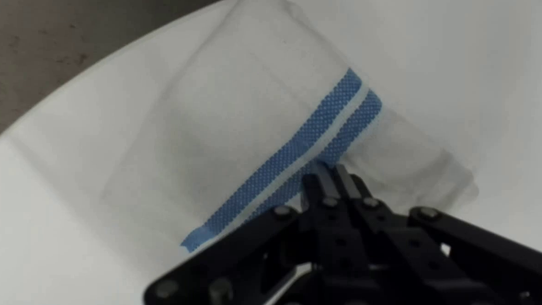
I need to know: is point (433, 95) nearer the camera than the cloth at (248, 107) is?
no
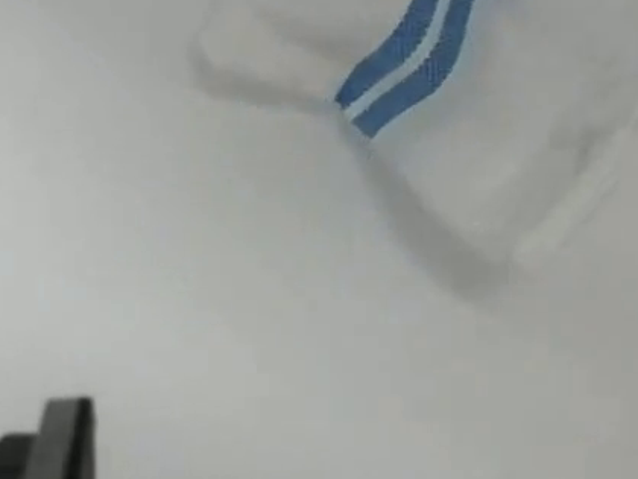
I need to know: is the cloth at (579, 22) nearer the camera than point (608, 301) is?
yes
